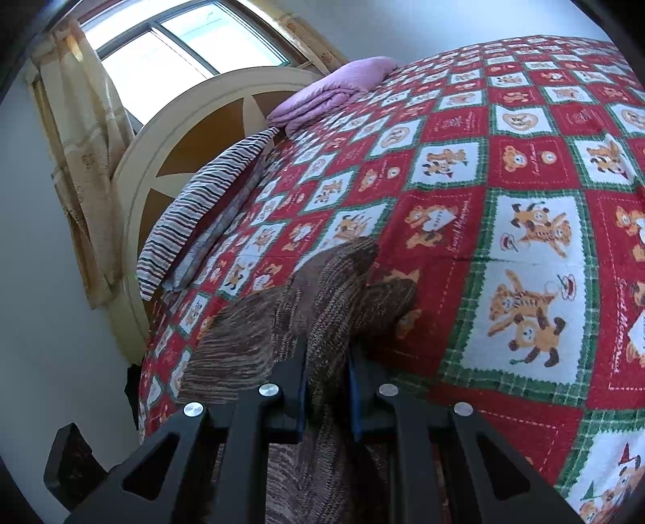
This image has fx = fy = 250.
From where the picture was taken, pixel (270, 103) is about 102.7 cm away.
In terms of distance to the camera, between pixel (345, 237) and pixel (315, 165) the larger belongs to pixel (315, 165).
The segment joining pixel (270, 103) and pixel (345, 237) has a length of 119.3 cm.
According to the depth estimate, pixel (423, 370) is 12.9 cm from the camera.
